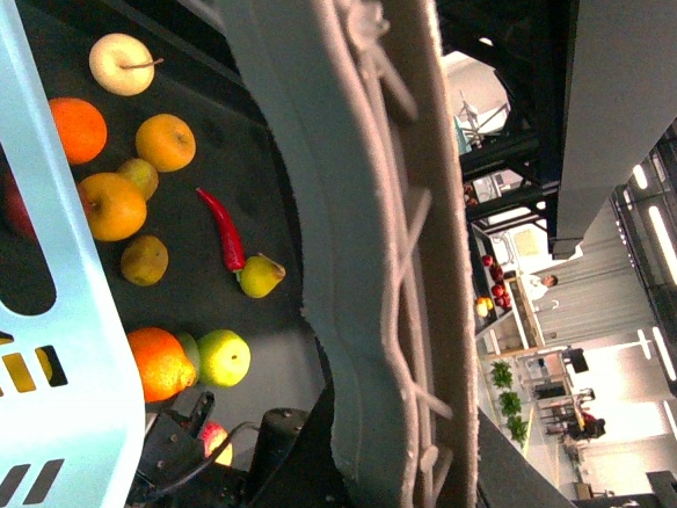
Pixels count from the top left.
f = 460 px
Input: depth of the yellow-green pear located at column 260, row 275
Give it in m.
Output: 0.777 m
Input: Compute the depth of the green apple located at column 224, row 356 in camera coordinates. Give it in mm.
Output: 623 mm
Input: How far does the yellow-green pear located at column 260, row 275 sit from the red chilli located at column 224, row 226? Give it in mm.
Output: 100 mm
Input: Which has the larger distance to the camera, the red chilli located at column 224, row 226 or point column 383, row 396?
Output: The red chilli located at column 224, row 226
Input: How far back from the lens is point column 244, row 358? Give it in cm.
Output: 64.8 cm
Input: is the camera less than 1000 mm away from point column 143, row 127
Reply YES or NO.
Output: YES
